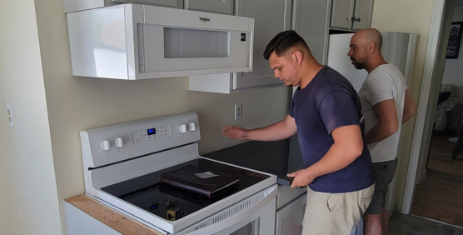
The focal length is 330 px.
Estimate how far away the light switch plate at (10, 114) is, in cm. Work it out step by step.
Opposite edges: (8, 103), (11, 126)
Physical span ≈ 10.5 cm
Apparent span = √((11 - 8)² + (126 - 103)²) = 23 px
Distance from the camera = focal length · physical span / apparent span = 330 · 10.5 / 23 = 150.7 cm
